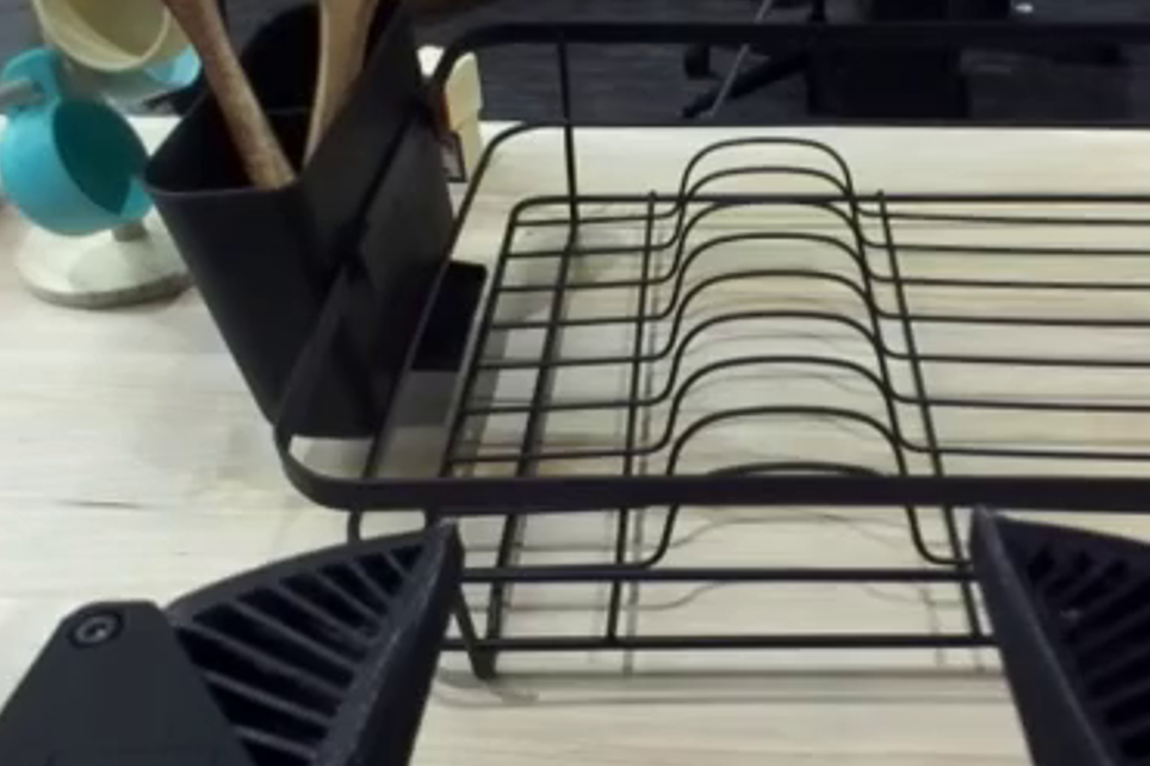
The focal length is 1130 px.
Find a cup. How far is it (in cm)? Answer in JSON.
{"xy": [72, 147], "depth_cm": 46.7}
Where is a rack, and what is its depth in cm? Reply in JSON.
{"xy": [807, 348], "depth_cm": 47.6}
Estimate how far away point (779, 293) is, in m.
0.509
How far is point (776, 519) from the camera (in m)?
0.400
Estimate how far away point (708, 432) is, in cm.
43.7
